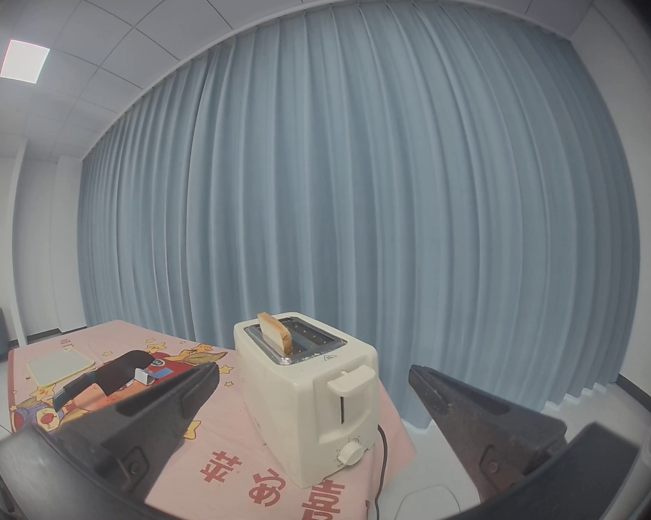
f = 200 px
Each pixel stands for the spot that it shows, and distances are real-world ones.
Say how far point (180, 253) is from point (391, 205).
~126.9cm
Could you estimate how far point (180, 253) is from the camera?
~112.2cm
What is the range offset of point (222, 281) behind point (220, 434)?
~87.1cm
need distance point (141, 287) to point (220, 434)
~174.5cm
